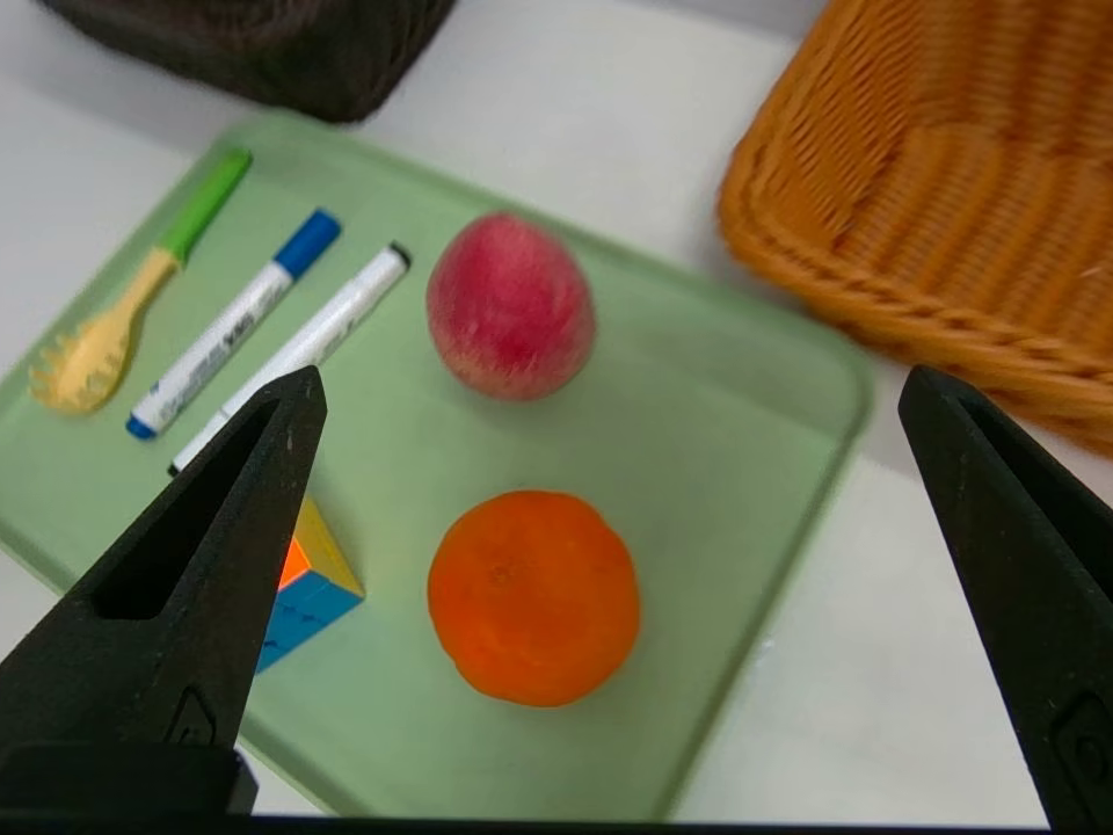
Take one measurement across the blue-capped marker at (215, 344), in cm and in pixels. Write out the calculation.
Real span ≈ 14.3 cm
Edge pixels: (133, 435), (332, 217)
Span in pixels = √((332 − 133)² + (435 − 217)²) = 295 px
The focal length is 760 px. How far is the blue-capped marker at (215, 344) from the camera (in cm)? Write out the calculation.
Distance = focal length × real span ÷ span in pixels = 760 × 14.3 ÷ 295 = 36.8 cm
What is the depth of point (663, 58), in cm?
42.3
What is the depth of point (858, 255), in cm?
33.6
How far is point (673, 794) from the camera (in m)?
0.27
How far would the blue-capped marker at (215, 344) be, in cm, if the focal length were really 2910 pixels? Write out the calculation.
Distance = focal length × real span ÷ span in pixels = 2910 × 14.3 ÷ 295 = 141.1 cm
